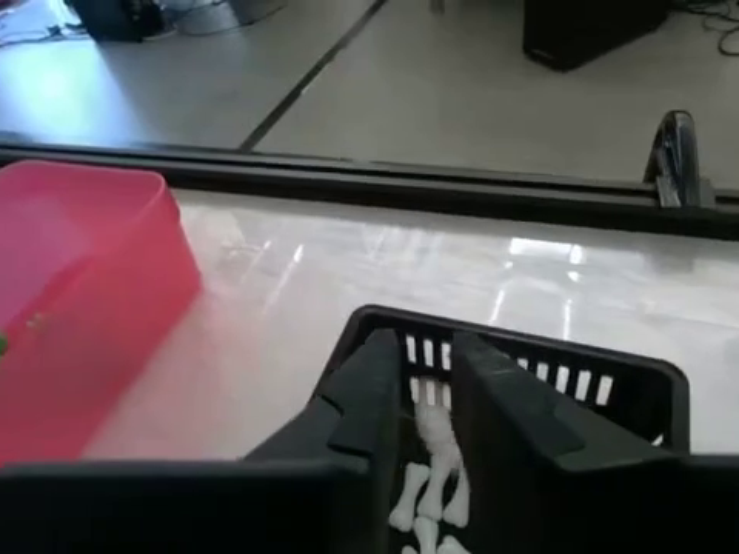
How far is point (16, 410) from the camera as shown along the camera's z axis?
199 mm

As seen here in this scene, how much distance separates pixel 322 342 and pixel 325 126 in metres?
1.971

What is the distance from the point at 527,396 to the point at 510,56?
8.029 ft

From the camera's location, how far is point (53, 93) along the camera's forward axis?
2.898 m

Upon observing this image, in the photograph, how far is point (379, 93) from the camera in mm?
2219

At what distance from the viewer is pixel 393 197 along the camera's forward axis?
1.032 ft

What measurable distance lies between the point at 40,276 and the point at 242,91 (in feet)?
7.679

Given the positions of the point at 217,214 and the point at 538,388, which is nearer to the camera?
the point at 538,388

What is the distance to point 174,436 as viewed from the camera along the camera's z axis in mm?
237

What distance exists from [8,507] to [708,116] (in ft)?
6.907

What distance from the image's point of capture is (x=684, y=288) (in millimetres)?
235

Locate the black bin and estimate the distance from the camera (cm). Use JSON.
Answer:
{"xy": [590, 377], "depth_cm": 17.3}

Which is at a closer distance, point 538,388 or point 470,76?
point 538,388

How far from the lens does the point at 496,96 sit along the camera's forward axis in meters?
2.009

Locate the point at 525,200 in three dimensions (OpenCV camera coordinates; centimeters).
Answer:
(8.9, -4.3, 28.3)

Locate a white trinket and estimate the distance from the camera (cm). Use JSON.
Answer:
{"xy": [431, 431], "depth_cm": 20.3}

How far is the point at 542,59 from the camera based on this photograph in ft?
6.921

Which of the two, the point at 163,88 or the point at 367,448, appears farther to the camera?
the point at 163,88

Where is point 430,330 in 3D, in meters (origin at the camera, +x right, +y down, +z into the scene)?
(0.023, 0.020, 0.186)
